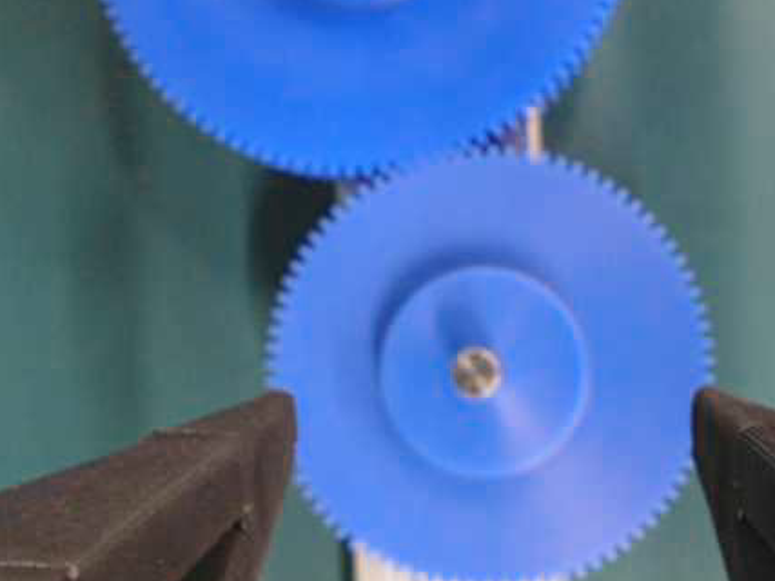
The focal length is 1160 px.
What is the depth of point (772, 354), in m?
0.365
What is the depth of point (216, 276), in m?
0.376
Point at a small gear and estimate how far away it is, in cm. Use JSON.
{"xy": [489, 369], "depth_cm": 29.0}
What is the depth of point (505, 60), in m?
0.318
